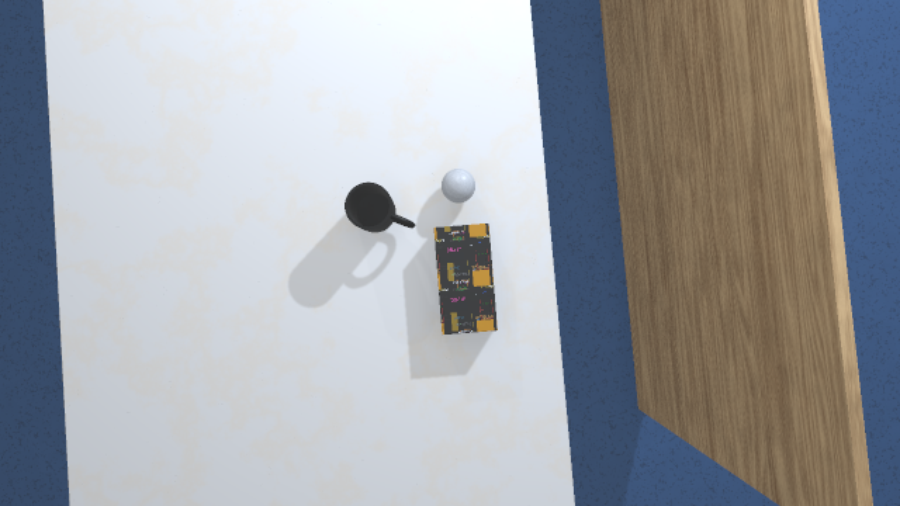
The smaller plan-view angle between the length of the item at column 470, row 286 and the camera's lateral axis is 85°.
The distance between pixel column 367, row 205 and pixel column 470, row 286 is 9 inches.
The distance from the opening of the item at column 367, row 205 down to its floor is 3 inches.
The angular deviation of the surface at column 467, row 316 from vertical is 90°.
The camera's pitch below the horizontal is 87°.
